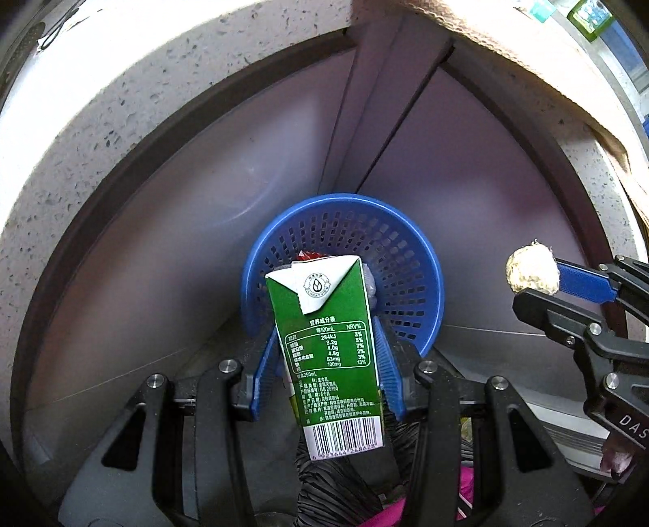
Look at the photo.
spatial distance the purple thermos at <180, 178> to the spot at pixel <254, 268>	no purple thermos in this image
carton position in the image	<325, 345>
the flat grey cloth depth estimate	not visible
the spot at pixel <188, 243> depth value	0.18 m
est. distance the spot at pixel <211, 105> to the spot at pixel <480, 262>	0.33 m
